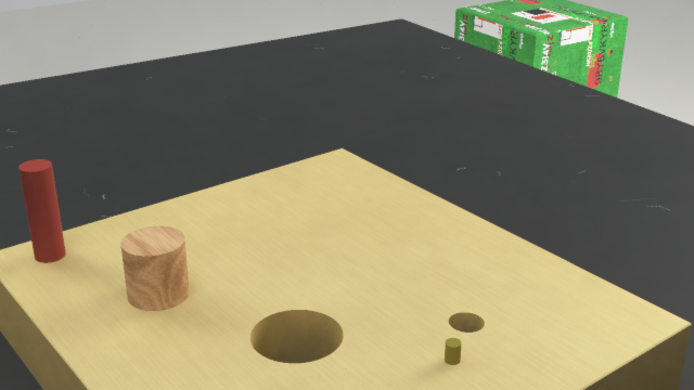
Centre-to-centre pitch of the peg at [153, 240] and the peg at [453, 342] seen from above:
11.8 centimeters
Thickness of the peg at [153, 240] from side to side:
2.4 centimeters
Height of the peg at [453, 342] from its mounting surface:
0.7 centimeters
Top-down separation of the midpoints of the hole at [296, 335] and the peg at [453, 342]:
5.7 centimeters
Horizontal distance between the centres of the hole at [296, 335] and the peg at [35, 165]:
12.2 centimeters
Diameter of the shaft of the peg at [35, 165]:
1.3 centimeters
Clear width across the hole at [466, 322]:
1.3 centimeters
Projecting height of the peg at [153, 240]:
2.4 centimeters
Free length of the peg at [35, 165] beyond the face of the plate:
4.1 centimeters
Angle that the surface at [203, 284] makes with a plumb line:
90°
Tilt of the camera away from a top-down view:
64°
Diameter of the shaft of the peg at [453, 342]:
0.6 centimeters
